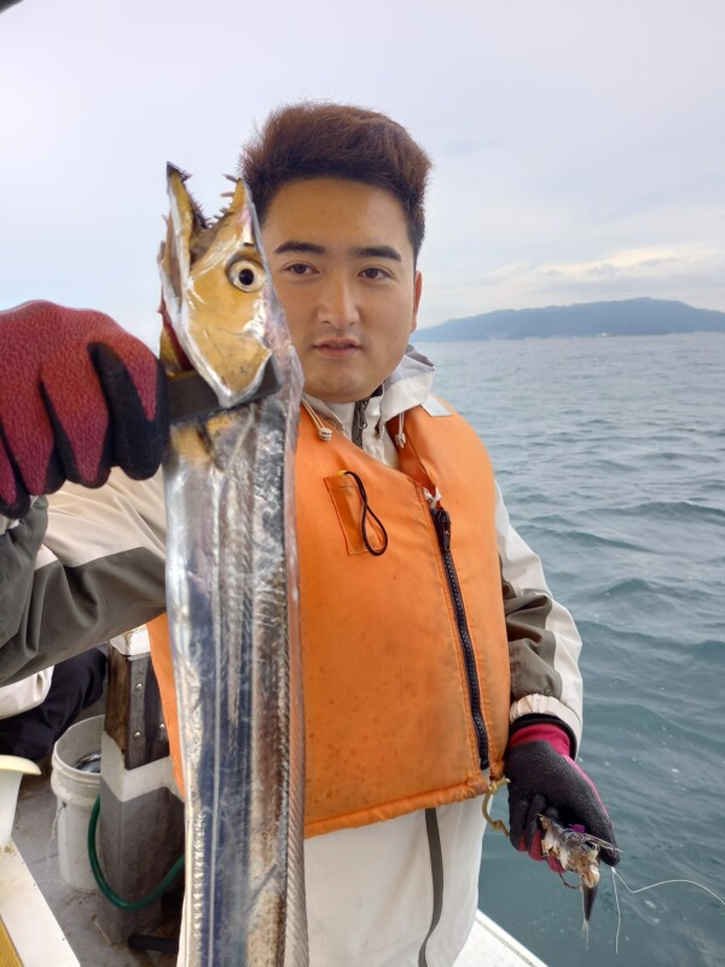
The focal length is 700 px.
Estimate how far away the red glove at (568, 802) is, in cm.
77.5
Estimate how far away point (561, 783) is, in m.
0.730
